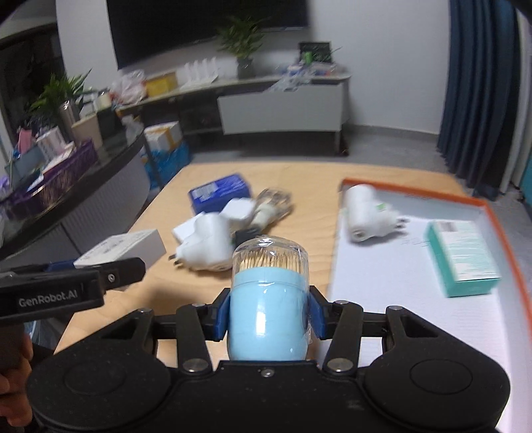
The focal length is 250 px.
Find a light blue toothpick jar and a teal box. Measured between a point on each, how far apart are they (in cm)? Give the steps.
Light blue toothpick jar: at (268, 313), depth ≈ 10.4 cm
Teal box: at (462, 256), depth ≈ 21.5 cm
Offset in the image plane ≈ 21.9 cm
Depth offset = 21.5 - 10.4 = 11.1 cm
Distance = √(offset in the image plane² + depth offset²) = √(21.9² + 11.1²) = 24.6 cm
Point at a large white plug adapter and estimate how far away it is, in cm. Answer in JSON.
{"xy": [206, 245], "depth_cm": 25.3}
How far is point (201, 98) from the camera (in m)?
1.24
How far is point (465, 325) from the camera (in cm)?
18.7
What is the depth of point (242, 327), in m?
0.10
